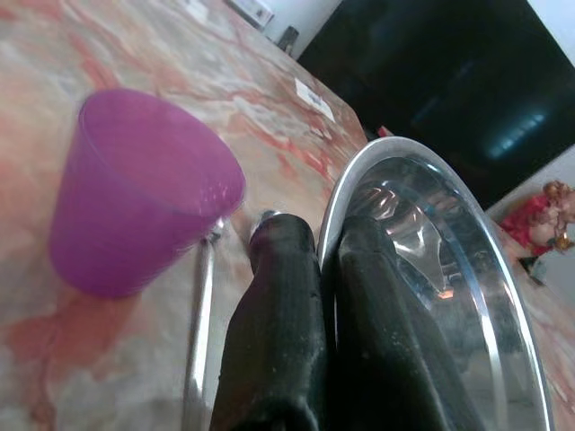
Need the closer of the cup seen at column 136, row 193 and point column 144, row 109 to the camera.
Answer:
the cup seen at column 136, row 193
Quick sanity check: point column 166, row 209 more than 220 millimetres out from the camera? (yes/no)
Answer:
no
In terms of distance from the camera, by what margin does point column 399, row 153 exceed point column 267, row 232? I need it in mm.
Answer:
52 millimetres
